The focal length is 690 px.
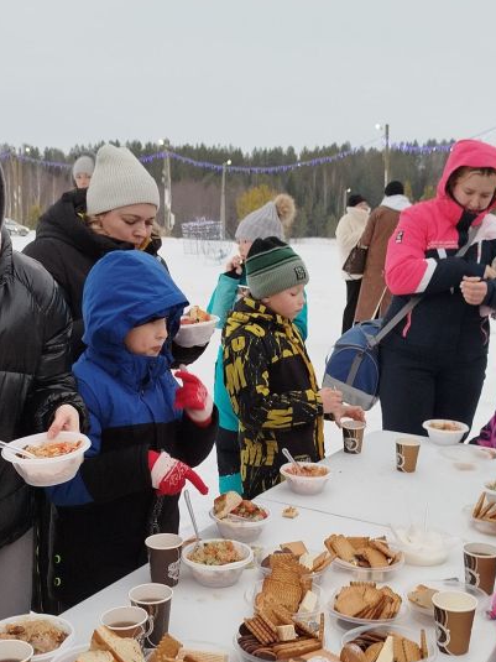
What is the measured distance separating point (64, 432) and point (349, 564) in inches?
35.1

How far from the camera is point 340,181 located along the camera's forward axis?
24.8 metres

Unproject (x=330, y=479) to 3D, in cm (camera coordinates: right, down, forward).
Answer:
(35, 62, 284)

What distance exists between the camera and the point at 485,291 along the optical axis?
11.6 ft

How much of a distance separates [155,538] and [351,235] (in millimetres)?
7094

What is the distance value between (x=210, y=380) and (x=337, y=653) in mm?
7432

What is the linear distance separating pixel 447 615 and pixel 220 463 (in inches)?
101

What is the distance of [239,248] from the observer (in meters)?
5.28

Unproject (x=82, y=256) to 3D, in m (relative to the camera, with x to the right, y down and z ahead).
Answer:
(-0.74, -0.32, 3.11)

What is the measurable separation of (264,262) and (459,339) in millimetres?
1314

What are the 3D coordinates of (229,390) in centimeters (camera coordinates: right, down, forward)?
(-8, 25, 290)

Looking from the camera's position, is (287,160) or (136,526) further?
(287,160)

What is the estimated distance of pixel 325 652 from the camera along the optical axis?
4.67ft

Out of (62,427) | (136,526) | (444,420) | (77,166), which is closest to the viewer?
(62,427)

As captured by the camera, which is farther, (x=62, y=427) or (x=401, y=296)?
(x=401, y=296)

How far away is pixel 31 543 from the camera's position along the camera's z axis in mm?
2158

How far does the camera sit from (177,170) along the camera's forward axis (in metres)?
24.2

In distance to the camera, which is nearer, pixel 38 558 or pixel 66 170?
pixel 38 558

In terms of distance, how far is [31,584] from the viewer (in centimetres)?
217

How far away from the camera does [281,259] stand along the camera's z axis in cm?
302

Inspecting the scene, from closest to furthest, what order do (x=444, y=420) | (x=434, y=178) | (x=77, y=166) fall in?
(x=444, y=420)
(x=77, y=166)
(x=434, y=178)

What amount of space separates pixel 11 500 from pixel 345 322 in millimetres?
6626

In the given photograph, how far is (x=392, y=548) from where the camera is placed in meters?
2.02
